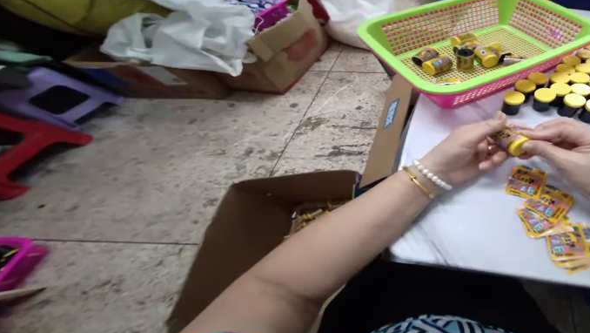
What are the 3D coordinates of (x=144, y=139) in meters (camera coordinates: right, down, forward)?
(-0.611, -0.196, 1.890)

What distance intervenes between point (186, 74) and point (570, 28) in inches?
63.16

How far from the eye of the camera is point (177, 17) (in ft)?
4.85

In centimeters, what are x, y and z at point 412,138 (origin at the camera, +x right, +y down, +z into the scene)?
(14.5, -4.4, 40.2)

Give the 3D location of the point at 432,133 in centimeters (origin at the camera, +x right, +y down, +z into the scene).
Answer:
(17.5, -5.5, 39.5)

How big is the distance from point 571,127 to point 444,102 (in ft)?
0.70

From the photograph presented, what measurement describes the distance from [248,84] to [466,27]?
4.081 feet

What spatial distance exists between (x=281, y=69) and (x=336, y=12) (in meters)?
0.48

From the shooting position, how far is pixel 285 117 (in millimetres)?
1526

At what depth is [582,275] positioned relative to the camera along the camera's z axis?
233mm

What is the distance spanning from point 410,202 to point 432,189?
30 millimetres

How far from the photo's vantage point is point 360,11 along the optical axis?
1377 mm

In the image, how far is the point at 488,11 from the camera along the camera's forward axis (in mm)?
409

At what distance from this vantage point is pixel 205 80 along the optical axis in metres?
1.64

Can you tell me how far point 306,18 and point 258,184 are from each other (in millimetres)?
1065

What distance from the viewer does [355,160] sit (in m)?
1.23

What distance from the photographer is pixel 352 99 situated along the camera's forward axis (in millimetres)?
1415

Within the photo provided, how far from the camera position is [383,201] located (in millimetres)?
314
